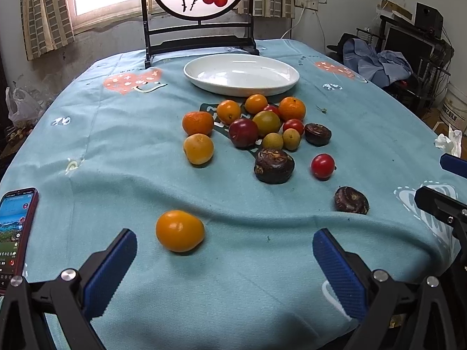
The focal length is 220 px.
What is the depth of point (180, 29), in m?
0.570
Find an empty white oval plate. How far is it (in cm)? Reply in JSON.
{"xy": [241, 74], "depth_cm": 48.6}
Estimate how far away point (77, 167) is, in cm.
25.5
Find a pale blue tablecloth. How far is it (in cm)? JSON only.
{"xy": [154, 296], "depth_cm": 14.0}
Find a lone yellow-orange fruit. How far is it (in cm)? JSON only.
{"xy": [180, 230], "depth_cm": 16.6}
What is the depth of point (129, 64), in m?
0.603
